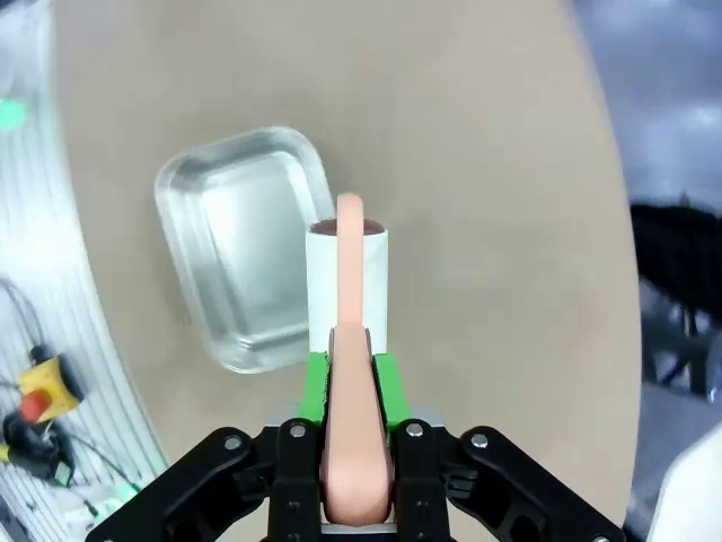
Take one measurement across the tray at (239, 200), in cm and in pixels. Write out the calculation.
Real size ≈ 19.0 cm
Edge pixels: (226, 140), (291, 363)
Apparent size = √((291 - 226)² + (363 - 140)²) = 232 px
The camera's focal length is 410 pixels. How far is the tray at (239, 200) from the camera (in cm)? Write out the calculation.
Depth = focal length × real size / apparent size = 410 × 19.0 / 232 = 33.6 cm
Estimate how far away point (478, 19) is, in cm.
37.1
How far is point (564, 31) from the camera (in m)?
0.39
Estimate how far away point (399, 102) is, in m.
0.37
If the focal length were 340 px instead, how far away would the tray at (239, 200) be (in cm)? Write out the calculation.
Depth = focal length × real size / apparent size = 340 × 19.0 / 232 = 27.8 cm
